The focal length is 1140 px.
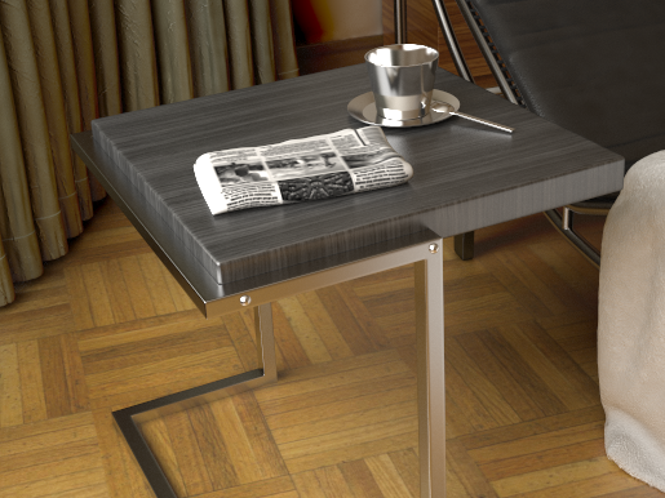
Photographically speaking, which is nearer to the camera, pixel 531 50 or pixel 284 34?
pixel 531 50

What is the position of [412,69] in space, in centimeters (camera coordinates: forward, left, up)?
(146, -10, 23)

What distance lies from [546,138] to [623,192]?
26 cm

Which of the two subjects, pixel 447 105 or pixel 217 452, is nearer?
pixel 447 105

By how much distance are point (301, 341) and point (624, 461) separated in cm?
59

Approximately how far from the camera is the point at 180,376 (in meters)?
1.93

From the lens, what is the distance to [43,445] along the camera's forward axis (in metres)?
1.77

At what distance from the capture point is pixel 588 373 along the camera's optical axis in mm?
1892

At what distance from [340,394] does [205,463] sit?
26 centimetres

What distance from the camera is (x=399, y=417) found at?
5.92 feet

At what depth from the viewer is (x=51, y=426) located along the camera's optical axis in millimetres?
1816

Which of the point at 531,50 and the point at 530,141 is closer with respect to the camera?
the point at 530,141

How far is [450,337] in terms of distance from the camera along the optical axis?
2004 mm

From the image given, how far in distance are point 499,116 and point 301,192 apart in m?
0.35

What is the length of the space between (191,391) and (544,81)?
0.78m

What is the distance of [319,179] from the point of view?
4.25ft

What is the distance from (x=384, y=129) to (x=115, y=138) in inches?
14.0

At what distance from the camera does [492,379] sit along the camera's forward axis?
189cm

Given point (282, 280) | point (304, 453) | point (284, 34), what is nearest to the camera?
point (282, 280)

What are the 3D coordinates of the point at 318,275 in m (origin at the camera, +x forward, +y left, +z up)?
(1.20, 0.02, -0.03)

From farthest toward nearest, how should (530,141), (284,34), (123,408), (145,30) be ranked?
(284,34) > (145,30) > (123,408) > (530,141)

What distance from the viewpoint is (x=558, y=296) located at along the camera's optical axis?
2.11m

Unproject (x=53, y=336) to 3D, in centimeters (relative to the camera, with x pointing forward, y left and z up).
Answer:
(206, 51, -16)
